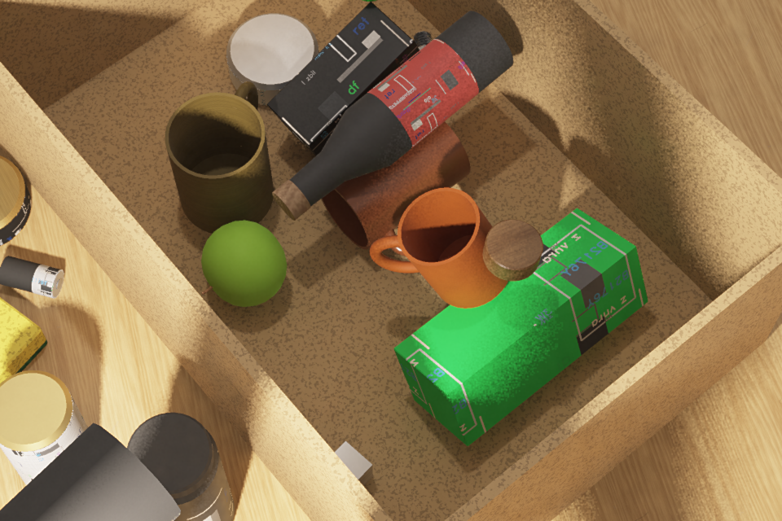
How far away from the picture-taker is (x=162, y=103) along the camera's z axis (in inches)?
56.86

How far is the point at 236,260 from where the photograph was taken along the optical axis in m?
1.293

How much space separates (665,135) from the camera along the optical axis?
1.242 m

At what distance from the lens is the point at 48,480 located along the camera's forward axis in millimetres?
663

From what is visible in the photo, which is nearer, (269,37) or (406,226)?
(406,226)

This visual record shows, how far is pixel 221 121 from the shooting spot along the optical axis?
1366 millimetres

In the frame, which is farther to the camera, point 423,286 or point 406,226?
point 423,286

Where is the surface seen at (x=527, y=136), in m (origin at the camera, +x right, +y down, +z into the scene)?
(0.125, -0.114, 1.428)

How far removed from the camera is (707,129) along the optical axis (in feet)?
3.884

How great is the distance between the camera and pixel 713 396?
1.318 meters

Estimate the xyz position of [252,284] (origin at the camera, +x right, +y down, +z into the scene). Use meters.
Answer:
(-0.115, 0.020, 1.299)

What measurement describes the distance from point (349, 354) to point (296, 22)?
32.5cm

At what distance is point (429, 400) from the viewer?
4.178 feet

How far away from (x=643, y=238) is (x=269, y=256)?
1.103 ft

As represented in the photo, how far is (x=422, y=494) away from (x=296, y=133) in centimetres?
32.9

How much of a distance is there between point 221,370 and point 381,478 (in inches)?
7.28

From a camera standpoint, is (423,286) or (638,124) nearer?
(638,124)
